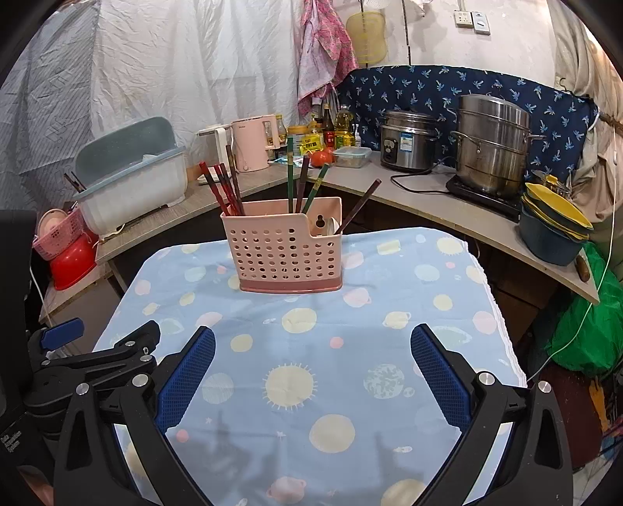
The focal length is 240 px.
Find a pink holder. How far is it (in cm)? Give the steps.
Pixel: (277, 255)
Edges: (230, 249), (340, 243)
Apparent span = √((340 - 230)² + (249 - 243)²) = 110 px
Physical span ≈ 17.9 cm
Distance from the camera = focal length · physical span / apparent span = 240 · 17.9 / 110 = 39.1 cm
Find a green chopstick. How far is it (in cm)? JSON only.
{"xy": [306, 208], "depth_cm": 33.3}
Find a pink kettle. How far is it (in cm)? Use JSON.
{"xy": [249, 130], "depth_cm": 83.8}
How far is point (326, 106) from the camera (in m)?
1.077
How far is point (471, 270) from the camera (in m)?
0.395
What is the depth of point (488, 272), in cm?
62.1
